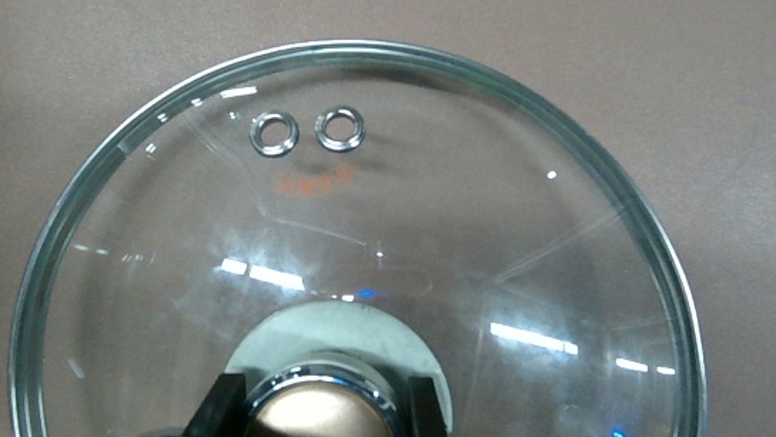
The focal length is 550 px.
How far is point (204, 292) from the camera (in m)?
0.213
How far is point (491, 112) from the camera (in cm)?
20.2
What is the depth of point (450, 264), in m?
0.207
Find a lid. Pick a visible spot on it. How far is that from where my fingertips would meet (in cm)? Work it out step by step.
Where the fingertips would meet: pixel (324, 425), depth ≈ 16.4 cm
Lid: pixel (381, 203), depth ≈ 20.7 cm
Forward = object depth - fingertip depth = 20.7 - 16.4 = 4.3 cm
Right of the fingertips ≈ 1.9 cm
Down from the fingertips ≈ -6.7 cm
Distance = √(forward² + right² + down²) = √(4.3² + 1.9² + (-6.7)²) = 8.2 cm
